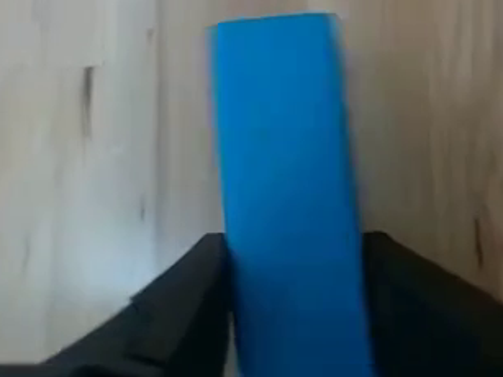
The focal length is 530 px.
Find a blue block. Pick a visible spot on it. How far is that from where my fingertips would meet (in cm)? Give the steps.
Where the fingertips would meet: at (298, 259), depth ≈ 11.0 cm
Blue block: at (289, 200), depth ≈ 9.3 cm
Ahead = object depth - fingertip depth = 9.3 - 11.0 = -1.7 cm
Right of the fingertips ≈ -0.3 cm
Down from the fingertips ≈ -1.3 cm
Straight-line distance = √(ahead² + right² + down²) = √((-1.7)² + (-0.3)² + (-1.3)²) = 2.2 cm
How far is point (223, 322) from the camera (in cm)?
8.8
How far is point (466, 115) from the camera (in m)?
0.104
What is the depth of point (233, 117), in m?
0.096
